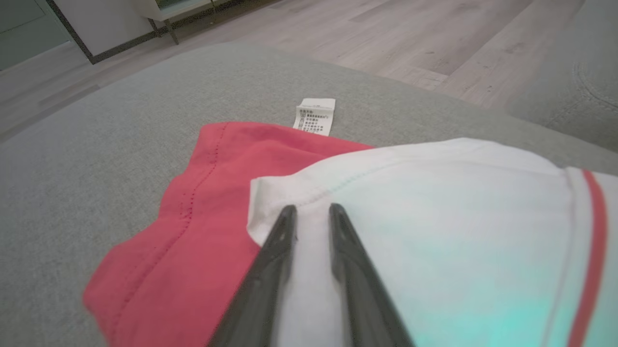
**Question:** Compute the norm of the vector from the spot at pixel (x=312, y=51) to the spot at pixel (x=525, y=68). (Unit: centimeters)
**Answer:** 86.5 cm

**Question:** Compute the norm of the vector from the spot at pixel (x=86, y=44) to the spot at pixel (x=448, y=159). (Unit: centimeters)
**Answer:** 215.0 cm

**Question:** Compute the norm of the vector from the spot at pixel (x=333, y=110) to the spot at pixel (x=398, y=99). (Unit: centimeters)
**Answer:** 5.2 cm

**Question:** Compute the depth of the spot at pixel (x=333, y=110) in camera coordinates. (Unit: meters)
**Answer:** 0.168 m

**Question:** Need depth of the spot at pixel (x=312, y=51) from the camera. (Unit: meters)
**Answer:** 1.133 m

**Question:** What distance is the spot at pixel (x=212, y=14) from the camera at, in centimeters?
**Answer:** 178.2 cm

